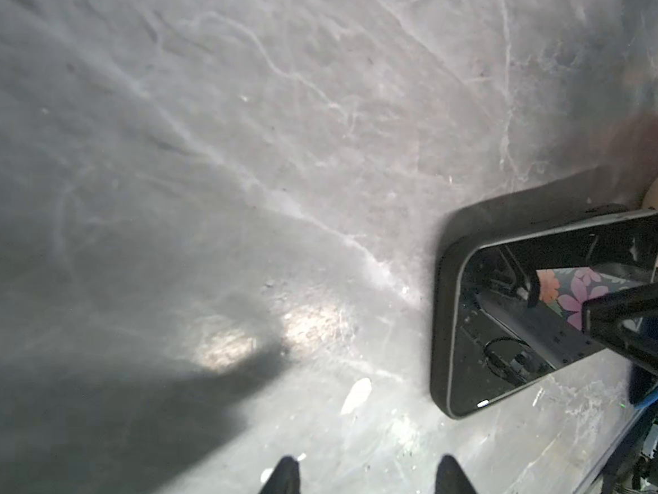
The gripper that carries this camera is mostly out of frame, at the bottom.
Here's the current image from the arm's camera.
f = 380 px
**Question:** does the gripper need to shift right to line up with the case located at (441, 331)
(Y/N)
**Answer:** Y.

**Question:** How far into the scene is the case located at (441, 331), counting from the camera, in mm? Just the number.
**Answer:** 149

